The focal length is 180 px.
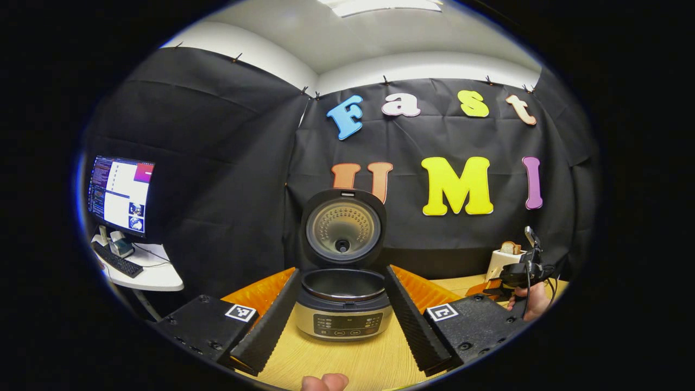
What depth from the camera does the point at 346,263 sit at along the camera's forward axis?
436 millimetres

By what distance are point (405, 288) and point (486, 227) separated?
0.705m

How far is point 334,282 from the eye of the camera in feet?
1.347

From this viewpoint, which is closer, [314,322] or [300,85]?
[314,322]

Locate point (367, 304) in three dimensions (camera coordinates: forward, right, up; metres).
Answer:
(0.244, 0.036, -0.212)

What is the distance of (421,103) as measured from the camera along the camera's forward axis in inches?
30.35

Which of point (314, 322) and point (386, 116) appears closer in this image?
point (314, 322)

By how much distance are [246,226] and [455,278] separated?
102.0 cm

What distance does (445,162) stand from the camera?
0.660 m

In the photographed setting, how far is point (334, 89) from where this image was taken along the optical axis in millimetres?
1565

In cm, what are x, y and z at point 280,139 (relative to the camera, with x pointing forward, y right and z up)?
(95.1, -40.3, 40.0)

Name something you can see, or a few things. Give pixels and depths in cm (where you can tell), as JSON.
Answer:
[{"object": "pale wooden worktop", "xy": [353, 361]}, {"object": "keyboard", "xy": [117, 259]}, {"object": "small white side table", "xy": [152, 274]}, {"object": "rice cooker", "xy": [343, 309], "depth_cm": 22.6}, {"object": "monitor", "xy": [120, 193]}, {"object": "white toaster", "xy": [502, 260]}]

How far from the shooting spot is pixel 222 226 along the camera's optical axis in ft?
2.104

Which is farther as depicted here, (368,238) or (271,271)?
(271,271)

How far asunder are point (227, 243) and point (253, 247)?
0.144m

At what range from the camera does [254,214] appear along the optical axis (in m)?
0.778

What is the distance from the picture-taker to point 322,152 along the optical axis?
0.986 metres

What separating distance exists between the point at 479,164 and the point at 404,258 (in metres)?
0.584
